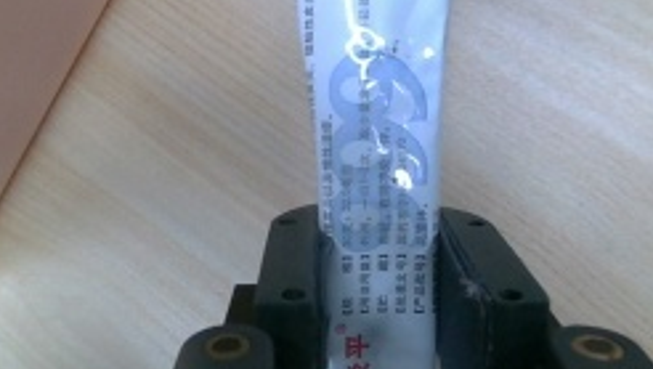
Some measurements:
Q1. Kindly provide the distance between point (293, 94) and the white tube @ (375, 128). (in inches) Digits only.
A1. 2.5

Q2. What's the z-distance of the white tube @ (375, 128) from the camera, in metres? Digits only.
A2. 0.089

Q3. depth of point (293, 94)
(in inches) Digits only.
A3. 5.9

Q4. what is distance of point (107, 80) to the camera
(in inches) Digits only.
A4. 6.2

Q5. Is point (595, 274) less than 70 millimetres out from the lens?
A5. No

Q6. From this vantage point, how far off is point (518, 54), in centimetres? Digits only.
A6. 14.0

